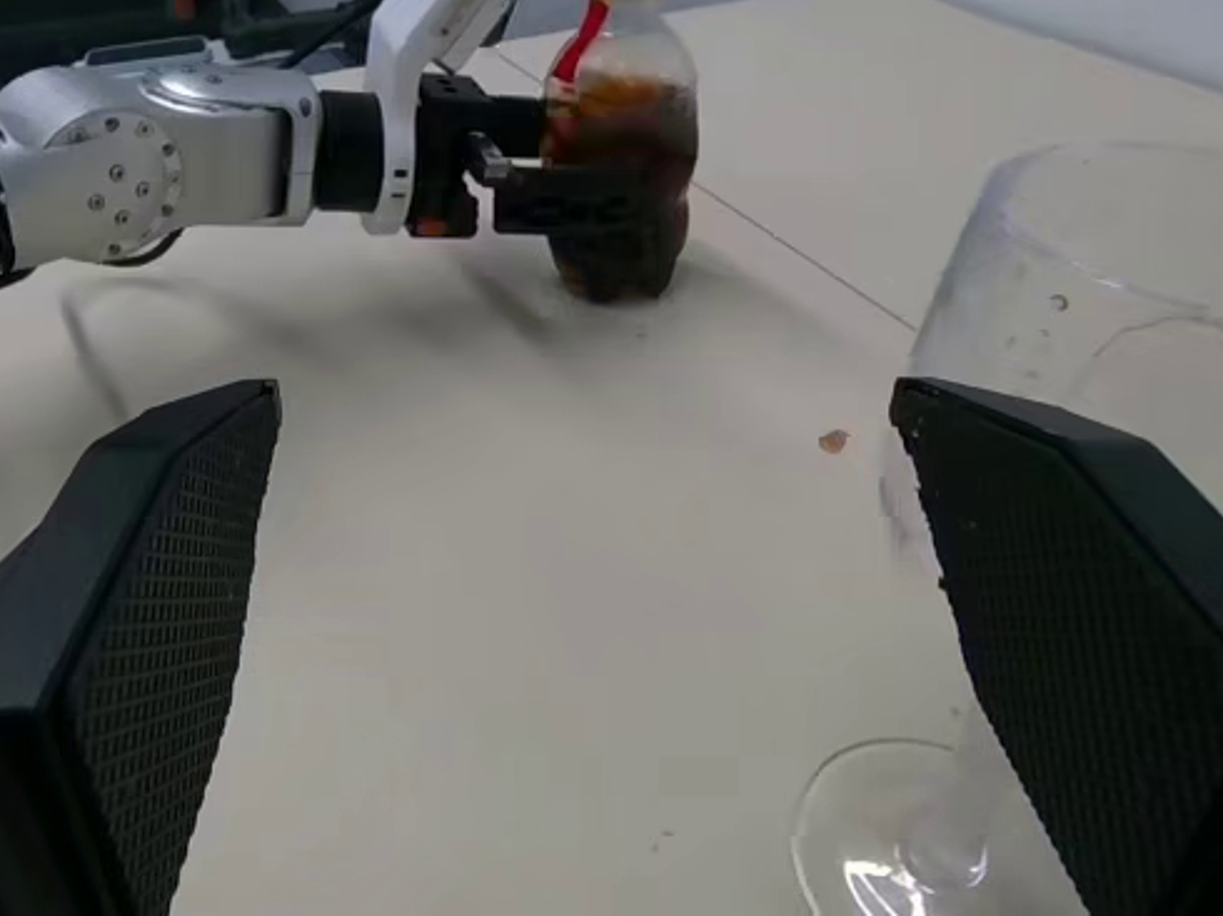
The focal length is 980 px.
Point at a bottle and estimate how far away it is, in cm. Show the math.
Position in the image: (625, 81)
Edge pixels: (547, 123), (695, 123)
Size in pixels = 695 - 547 = 148 px
Actual size ≈ 6.0 cm
Depth = focal length · actual size / size in pixels = 980 · 6.0 / 148 = 39.7 cm
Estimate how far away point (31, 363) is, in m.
0.396
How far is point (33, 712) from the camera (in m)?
0.056
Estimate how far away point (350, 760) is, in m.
0.247
